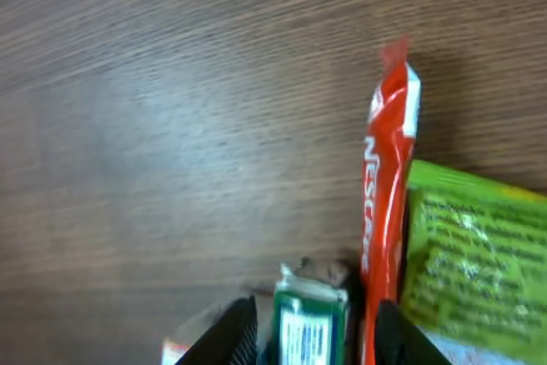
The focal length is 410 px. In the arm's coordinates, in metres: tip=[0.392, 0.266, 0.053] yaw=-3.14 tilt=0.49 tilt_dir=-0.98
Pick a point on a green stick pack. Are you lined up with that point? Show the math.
Green stick pack: pixel (309, 319)
Spot straight below the gripper: (352, 268)
Error right in the image: about -0.010 m
Error up in the image: about -0.013 m
Image right, in the arm's axes = (cos(yaw), sin(yaw)) = (cos(-3.14), sin(-3.14)) = (-1.000, -0.002)
Image up, in the arm's axes = (-sin(yaw), cos(yaw)) = (0.002, -1.000)
Move = error right * image right + error up * image up = -0.010 * (-1.000, -0.002) + (-0.013) * (0.002, -1.000) = (0.010, 0.013) m
Target = tip + move = (0.392, 0.266) + (0.010, 0.013) = (0.402, 0.279) m
Distance to move = sqrt(0.010^2 + 0.013^2) = 0.016 m
Lined up (within 0.02 m)? 0.016 < 0.02, so yes
